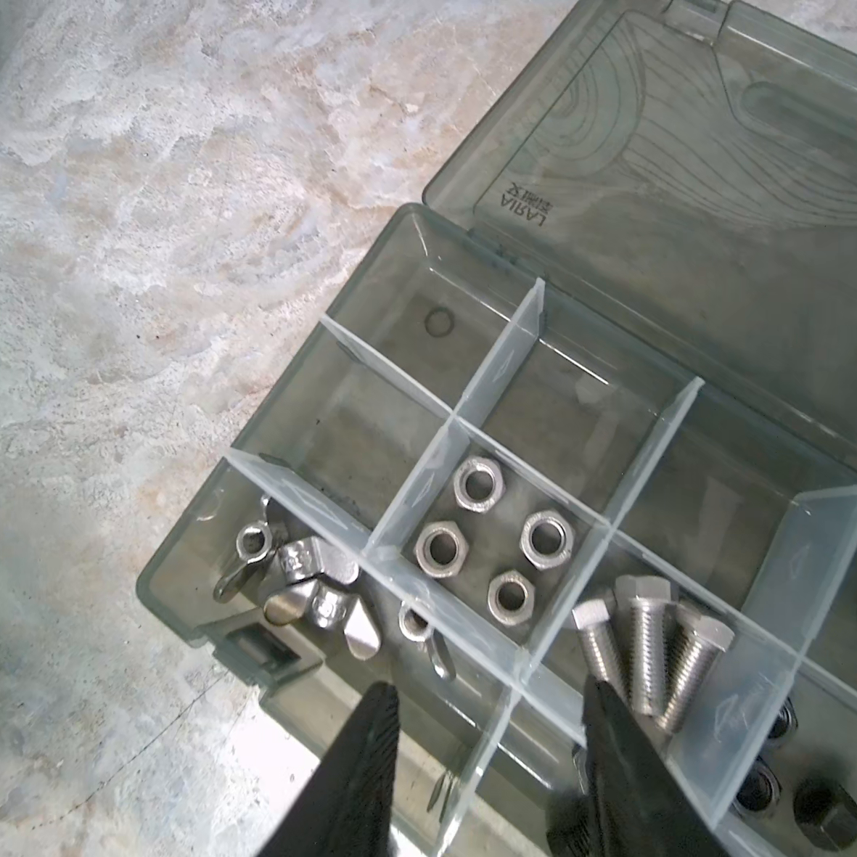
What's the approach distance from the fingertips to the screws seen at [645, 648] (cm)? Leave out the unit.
8.0
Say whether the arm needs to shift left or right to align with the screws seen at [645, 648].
right
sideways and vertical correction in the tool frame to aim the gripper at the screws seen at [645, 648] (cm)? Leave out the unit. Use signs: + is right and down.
[6.8, 7.9]
